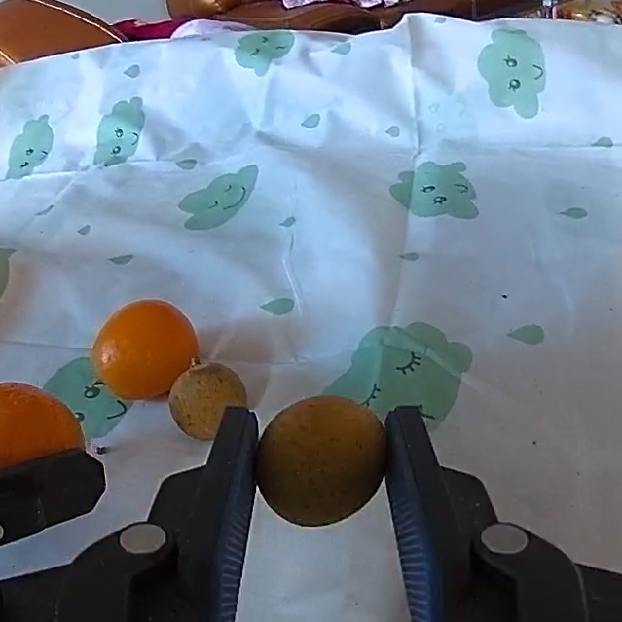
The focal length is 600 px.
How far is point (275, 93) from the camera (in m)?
0.398
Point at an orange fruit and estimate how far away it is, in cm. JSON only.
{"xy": [8, 423], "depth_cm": 14.4}
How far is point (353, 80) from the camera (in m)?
0.381
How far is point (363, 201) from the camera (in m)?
0.305
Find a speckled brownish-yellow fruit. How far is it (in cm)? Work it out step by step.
Pixel: (321, 450)
Edges: (320, 396), (320, 525)
Apparent size = 525 - 396 = 129 px
Real size ≈ 2.6 cm
Depth = focal length × real size / apparent size = 600 × 2.6 / 129 = 12.1 cm
